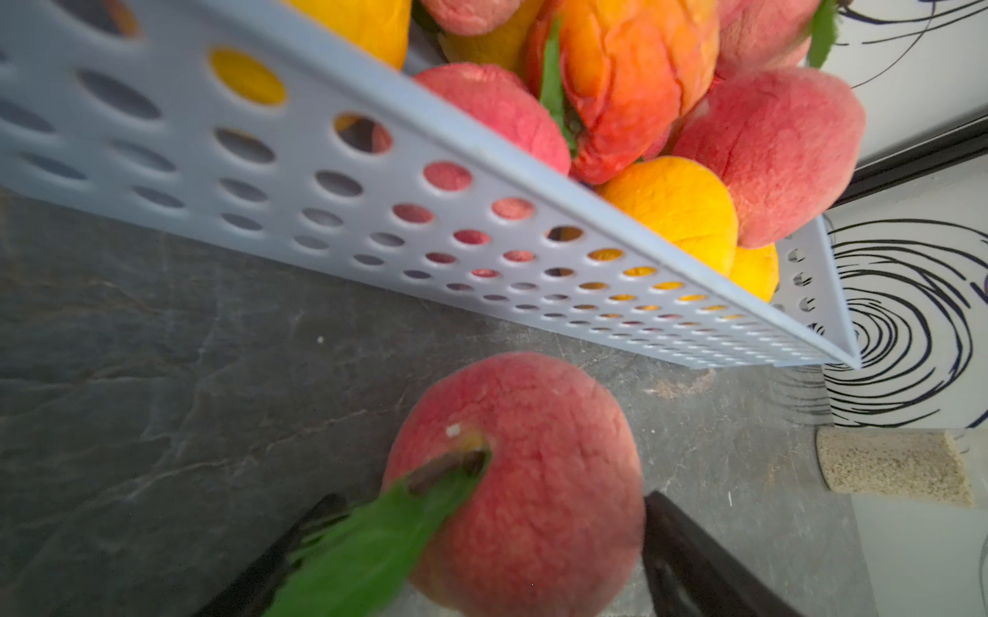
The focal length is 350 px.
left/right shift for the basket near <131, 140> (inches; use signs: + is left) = 2
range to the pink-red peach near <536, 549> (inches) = 3
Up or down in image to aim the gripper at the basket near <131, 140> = up
